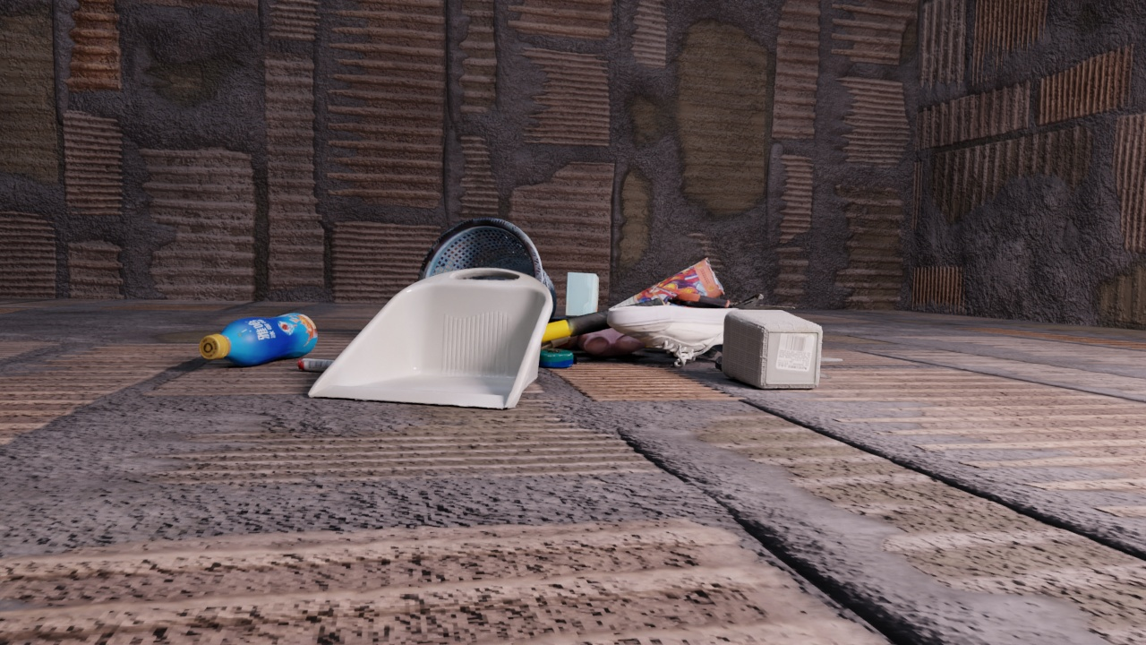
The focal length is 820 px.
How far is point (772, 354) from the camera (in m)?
0.979
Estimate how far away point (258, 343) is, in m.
1.073
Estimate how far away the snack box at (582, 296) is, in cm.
147.3
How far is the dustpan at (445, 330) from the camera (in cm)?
93.5
